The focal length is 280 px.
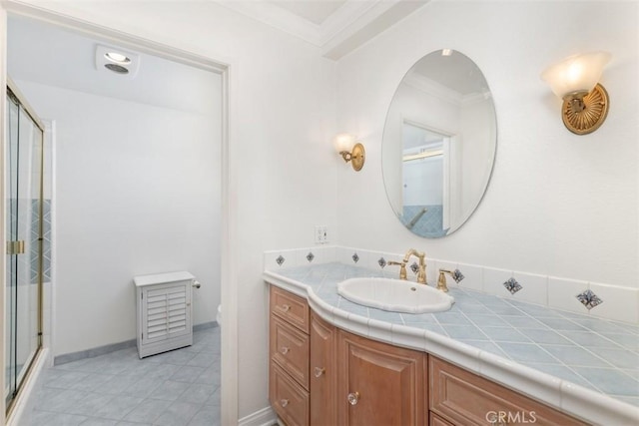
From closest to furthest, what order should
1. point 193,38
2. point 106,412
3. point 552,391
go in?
1. point 552,391
2. point 193,38
3. point 106,412

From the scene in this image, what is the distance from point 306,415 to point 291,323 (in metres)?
0.43

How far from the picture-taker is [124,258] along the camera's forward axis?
2.70 meters

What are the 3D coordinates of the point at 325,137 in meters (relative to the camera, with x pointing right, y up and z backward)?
(0.05, 0.57, -2.06)

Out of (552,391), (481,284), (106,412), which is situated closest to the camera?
(552,391)

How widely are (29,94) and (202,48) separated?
1.96m

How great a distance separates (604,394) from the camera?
1.83 ft

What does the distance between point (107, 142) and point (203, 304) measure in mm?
1919

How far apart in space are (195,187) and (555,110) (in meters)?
3.12

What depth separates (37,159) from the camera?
7.31 feet

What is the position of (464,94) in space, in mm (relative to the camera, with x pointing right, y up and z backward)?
(719, 588, -1367)

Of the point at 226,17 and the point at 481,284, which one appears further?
the point at 226,17

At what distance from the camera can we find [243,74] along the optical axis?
5.51 ft

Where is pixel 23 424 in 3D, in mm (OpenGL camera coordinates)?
(-1707, -1220, -1594)

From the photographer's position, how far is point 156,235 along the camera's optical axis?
2879 mm

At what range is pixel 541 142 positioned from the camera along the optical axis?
1104 millimetres

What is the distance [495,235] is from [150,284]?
2726 millimetres

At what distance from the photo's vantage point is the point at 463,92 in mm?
1370

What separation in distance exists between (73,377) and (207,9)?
288 cm

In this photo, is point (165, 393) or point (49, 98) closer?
point (165, 393)

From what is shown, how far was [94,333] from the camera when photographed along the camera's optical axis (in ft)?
8.38

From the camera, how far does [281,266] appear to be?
1.80 meters

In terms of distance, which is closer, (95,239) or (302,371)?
(302,371)
